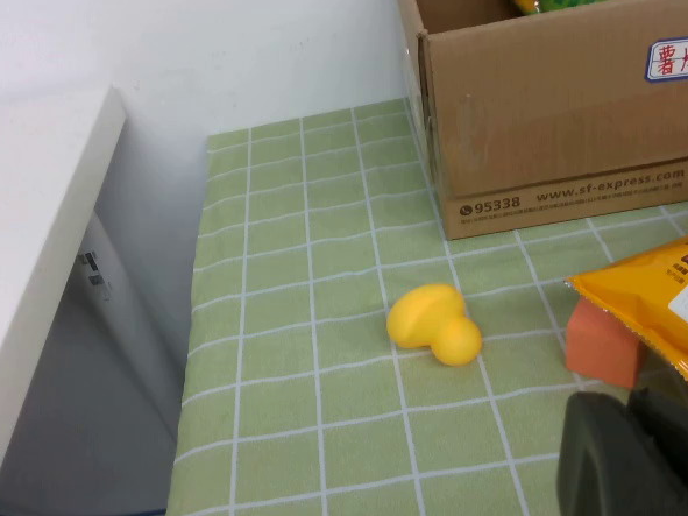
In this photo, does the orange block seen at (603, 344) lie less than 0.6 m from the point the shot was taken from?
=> yes
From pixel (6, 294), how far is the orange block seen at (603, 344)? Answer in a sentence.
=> That's roughly 0.363 m.
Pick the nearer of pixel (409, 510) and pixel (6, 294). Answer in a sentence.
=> The closer one is pixel (409, 510).
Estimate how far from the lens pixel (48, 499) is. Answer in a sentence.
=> The depth is 0.909 m.
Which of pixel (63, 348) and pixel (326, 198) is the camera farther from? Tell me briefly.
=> Farther: pixel (63, 348)
